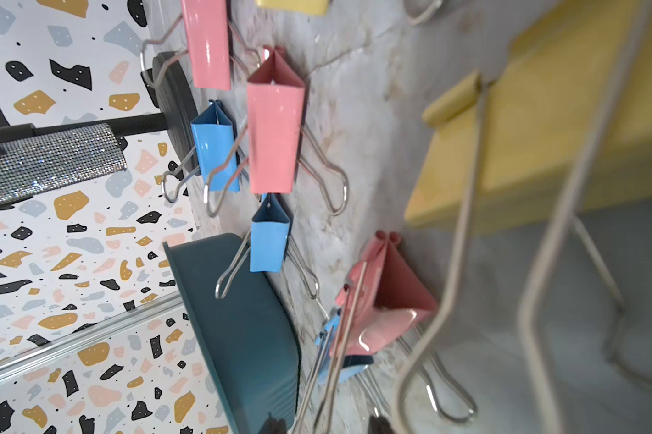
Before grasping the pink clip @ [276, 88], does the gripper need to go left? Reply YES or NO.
YES
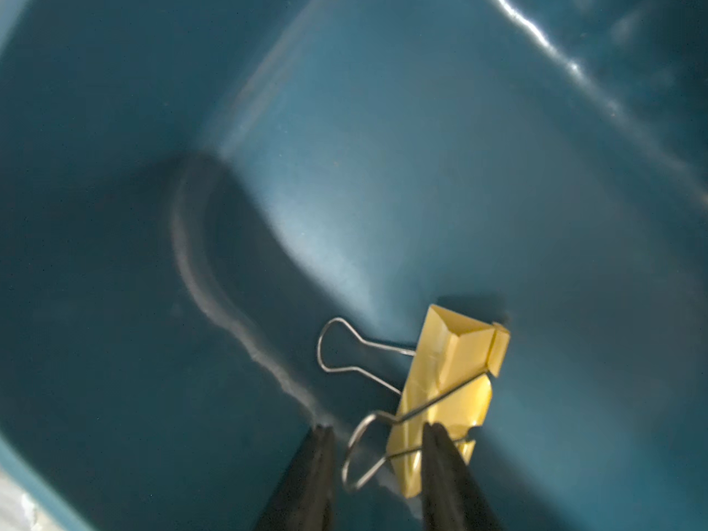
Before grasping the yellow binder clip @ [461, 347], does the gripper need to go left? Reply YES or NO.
NO
